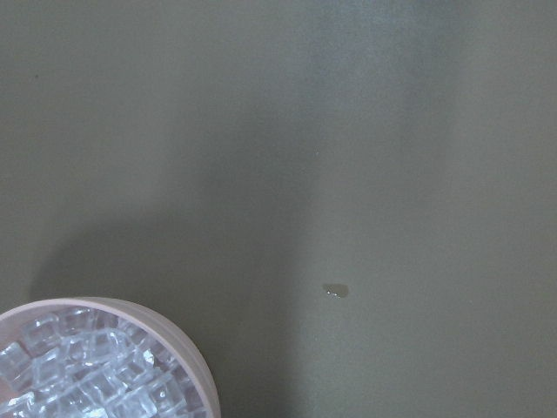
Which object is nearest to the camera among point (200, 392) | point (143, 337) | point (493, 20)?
point (200, 392)

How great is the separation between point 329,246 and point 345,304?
5.2 centimetres

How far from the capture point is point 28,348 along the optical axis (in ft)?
1.00

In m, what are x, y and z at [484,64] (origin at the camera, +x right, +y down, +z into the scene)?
(0.168, -0.118, 0.331)

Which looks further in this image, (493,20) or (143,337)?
(493,20)

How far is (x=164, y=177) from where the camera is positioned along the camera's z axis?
35.5cm

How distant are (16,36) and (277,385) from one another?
39.1 centimetres

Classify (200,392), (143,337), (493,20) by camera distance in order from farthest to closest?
(493,20)
(143,337)
(200,392)

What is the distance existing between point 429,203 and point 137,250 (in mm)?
257

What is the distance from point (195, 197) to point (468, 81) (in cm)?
25.0

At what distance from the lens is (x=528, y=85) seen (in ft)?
1.08

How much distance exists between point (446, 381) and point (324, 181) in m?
0.20

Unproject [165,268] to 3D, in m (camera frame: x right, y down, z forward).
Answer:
(-0.101, 0.054, 0.357)

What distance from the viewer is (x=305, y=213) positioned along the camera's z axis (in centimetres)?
34.5

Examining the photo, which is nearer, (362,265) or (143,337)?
(143,337)

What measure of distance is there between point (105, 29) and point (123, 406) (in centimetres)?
31.4

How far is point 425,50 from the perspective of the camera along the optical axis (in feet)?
1.10

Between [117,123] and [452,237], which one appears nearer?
[452,237]

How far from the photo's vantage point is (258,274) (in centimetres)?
35.0

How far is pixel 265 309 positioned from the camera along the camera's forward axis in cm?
35.0

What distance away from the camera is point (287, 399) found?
0.35 meters

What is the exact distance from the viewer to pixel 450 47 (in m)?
0.33

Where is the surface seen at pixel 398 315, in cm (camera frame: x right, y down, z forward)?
(10.0, 9.1, 34.1)
